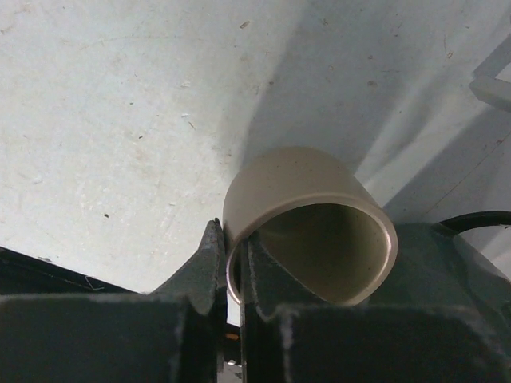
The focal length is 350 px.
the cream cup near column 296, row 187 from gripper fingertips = 40 millimeters
